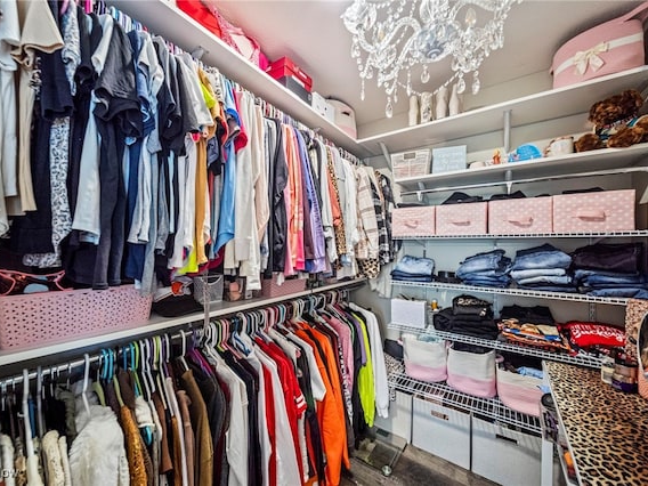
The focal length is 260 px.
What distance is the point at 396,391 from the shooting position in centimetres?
184

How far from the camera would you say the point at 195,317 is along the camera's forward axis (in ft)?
3.37

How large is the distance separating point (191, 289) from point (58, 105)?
87 cm

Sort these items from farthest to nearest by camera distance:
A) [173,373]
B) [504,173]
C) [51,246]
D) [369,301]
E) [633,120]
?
[369,301]
[504,173]
[633,120]
[173,373]
[51,246]

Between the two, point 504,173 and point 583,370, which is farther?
point 504,173

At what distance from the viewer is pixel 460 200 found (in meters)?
1.62

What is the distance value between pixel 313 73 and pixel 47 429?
1952 mm

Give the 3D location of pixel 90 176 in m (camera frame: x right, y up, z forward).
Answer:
(-0.56, 0.16, 0.62)

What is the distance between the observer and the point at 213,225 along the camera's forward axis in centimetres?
91

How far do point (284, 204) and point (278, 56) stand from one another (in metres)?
1.00

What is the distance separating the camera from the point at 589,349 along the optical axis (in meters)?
1.23

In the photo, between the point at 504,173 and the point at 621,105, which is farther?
the point at 504,173

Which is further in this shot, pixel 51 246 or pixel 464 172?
pixel 464 172

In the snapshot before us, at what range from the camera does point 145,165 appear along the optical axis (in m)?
0.71

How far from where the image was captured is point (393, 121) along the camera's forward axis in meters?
2.11

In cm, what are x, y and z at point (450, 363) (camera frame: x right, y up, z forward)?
(76, -73, 158)

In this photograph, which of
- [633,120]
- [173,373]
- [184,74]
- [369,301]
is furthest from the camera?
[369,301]

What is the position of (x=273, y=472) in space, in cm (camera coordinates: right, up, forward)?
(-21, -93, 105)

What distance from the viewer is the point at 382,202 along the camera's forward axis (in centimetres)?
190

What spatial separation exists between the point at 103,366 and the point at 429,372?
65.2 inches

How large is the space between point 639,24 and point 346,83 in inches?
52.6

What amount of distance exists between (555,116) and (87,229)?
222 cm

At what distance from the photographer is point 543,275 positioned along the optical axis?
52.9 inches
